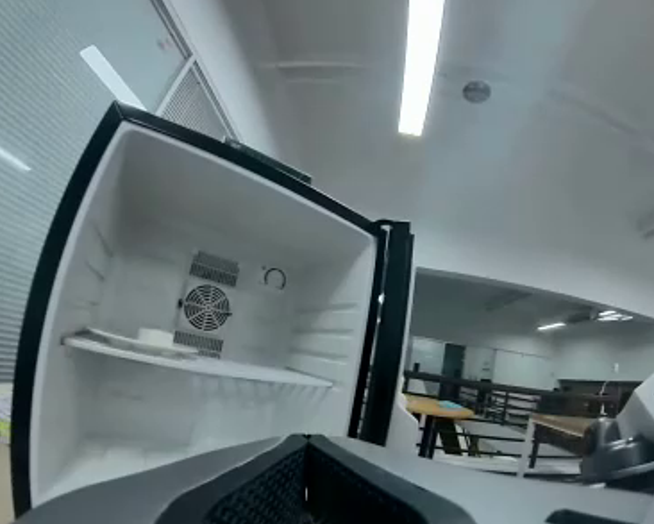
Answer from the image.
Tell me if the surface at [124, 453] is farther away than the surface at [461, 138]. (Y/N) N.
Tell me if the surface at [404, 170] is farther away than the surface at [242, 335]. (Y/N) Y.
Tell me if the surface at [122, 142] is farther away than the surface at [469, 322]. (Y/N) N.
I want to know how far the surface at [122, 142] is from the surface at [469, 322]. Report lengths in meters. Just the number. 4.56
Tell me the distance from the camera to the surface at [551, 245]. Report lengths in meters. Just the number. 2.83
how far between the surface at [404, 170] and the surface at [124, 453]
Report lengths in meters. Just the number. 3.38
